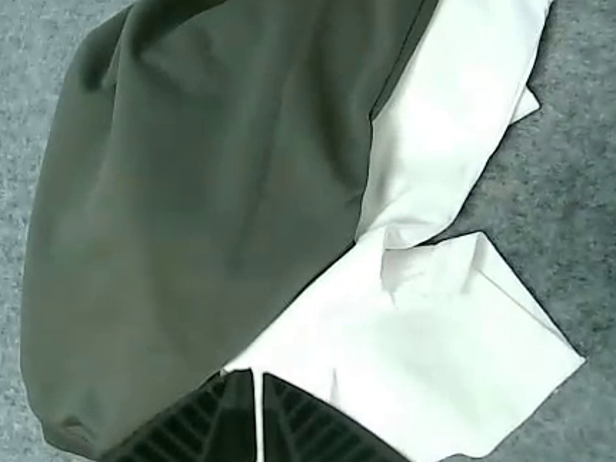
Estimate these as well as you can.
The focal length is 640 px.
The range from the camera to the point at column 500, row 419 is 26.5 cm.
The direct distance between the point at column 575, row 422 and the point at column 295, row 326 works out to 12.3 cm.
The point at column 52, row 346 lies at roughly 29.2 cm from the camera.
The distance between the lens and the point at column 382, row 140 is 28.3 cm.
The camera depth at the point at column 613, row 414 is 26.4 cm.
